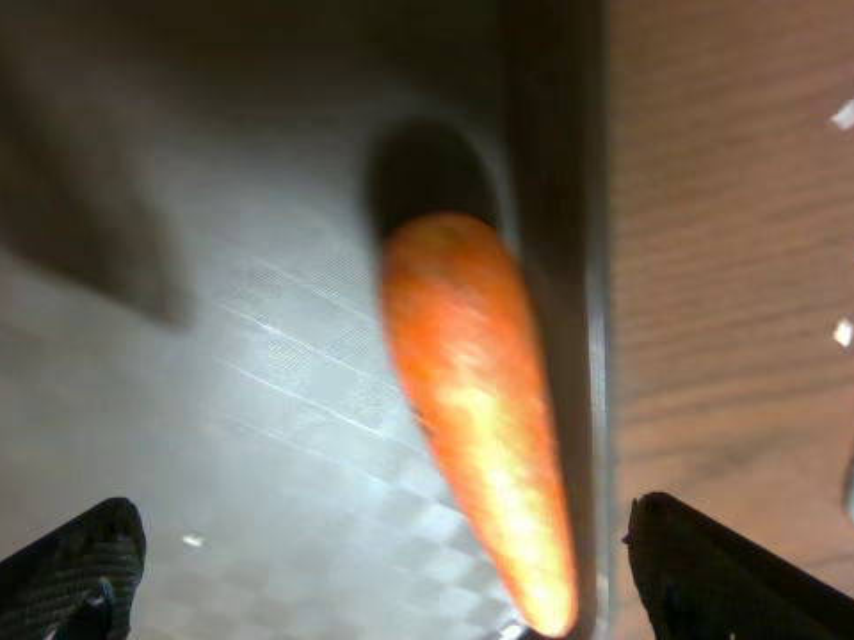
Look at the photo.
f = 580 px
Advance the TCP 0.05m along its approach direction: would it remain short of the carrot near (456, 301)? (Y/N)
N

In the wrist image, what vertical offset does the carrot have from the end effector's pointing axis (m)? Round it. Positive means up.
0.03

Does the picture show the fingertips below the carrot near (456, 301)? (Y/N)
Y

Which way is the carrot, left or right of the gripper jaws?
right

